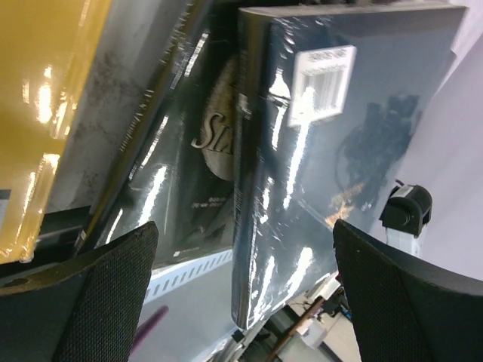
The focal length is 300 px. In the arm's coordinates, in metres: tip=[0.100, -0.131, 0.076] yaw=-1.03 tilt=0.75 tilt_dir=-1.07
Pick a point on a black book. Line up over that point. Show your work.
Black book: pixel (339, 81)
Going straight down, the gripper lands at: (196, 176)
Offset right in the picture ≈ 0.062 m
Offset up in the picture ≈ 0.050 m
Picture right, in the arm's axes = (cos(yaw), sin(yaw)) = (cos(-1.03), sin(-1.03)) = (0.515, -0.857)
Picture up, in the arm's axes = (-sin(yaw), cos(yaw)) = (0.857, 0.515)
Move = offset right × picture right + offset up × picture up = 0.062 × (0.515, -0.857) + 0.050 × (0.857, 0.515) = (0.075, -0.027) m
Target = tip + move = (0.100, -0.131) + (0.075, -0.027) = (0.175, -0.158) m
Length of the move = √(0.075² + (-0.027)²) = 0.080 m
Lined up to begin with (within 0.02 m)? 0.080 ≥ 0.02, so no
